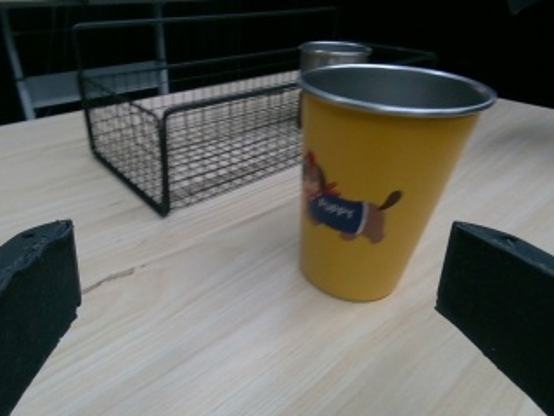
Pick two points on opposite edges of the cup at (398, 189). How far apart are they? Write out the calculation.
Actual span ≈ 11.9 cm
Opposite edges: (398, 66), (398, 281)
Apparent span = 281 - 66 = 215 px
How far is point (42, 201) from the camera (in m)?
0.30
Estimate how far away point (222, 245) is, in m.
0.26
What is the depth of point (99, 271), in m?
0.23
